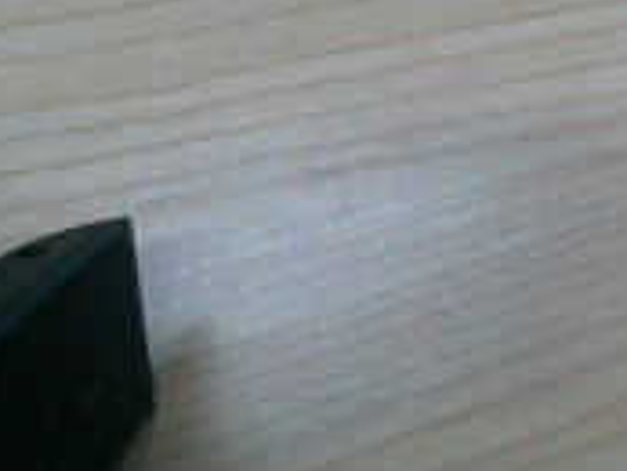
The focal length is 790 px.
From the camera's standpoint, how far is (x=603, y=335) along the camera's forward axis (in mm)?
97

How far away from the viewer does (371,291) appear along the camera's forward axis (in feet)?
0.34

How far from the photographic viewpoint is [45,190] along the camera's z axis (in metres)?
0.12

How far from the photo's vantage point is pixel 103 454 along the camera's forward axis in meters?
0.08

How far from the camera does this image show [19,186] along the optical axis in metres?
0.12

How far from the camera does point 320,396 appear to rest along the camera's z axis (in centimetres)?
10.1

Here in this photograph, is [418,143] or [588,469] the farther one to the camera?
[418,143]

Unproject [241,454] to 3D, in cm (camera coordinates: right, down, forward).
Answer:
(-0.8, 2.7, 10.0)

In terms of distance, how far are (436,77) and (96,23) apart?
54 millimetres

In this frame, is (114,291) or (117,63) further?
(117,63)

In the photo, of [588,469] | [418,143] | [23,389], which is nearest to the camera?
[23,389]

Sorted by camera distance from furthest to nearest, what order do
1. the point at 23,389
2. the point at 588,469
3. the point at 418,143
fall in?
the point at 418,143 → the point at 588,469 → the point at 23,389

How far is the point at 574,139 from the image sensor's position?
0.11 metres

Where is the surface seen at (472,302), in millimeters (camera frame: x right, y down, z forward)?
(21, 9, 102)

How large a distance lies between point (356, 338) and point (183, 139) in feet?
0.13

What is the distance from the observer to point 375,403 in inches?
3.90

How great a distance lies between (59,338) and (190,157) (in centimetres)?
4.7

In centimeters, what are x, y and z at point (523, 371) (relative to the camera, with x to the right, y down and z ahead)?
(2.7, 1.7, 9.7)

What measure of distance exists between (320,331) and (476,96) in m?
0.04

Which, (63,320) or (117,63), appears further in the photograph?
(117,63)

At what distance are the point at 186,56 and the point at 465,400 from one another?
66mm

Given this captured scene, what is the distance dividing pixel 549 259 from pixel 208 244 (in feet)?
0.15

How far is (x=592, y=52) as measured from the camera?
0.370ft
